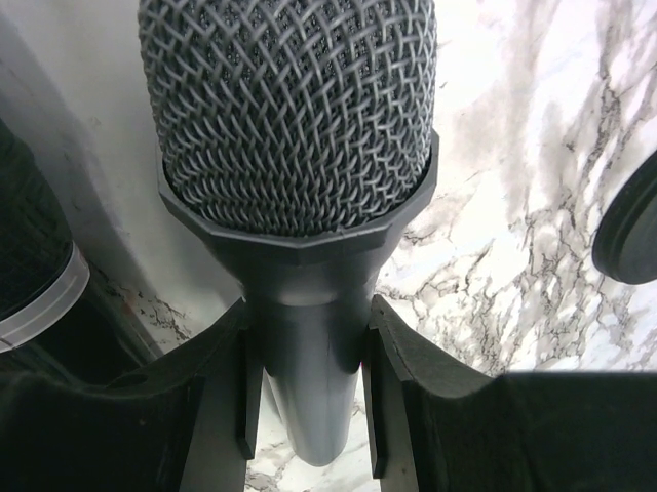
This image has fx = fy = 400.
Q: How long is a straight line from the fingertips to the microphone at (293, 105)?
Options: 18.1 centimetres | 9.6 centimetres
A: 9.6 centimetres
